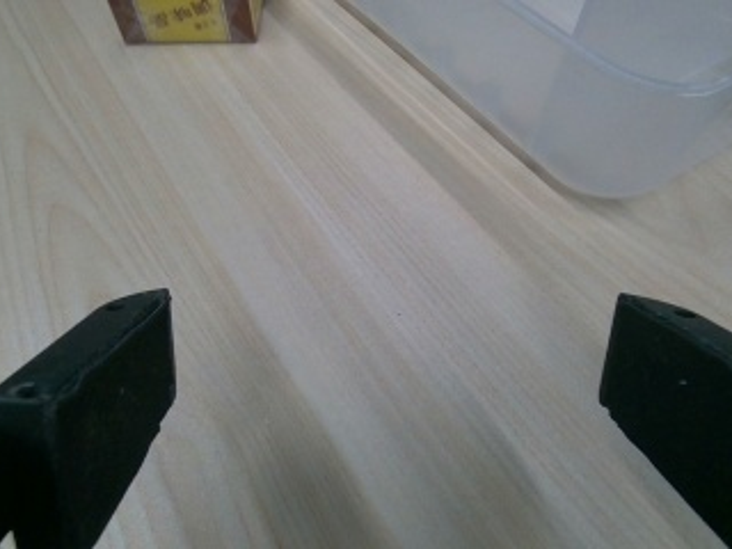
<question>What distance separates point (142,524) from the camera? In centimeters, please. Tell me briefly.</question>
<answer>Approximately 11.4 cm.</answer>
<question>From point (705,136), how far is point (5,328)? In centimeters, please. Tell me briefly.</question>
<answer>roughly 20.5 cm</answer>
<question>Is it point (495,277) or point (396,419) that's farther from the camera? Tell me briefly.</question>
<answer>Point (495,277) is the more distant one.</answer>
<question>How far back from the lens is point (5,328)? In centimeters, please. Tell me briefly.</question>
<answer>I'd say 14.0 cm.</answer>
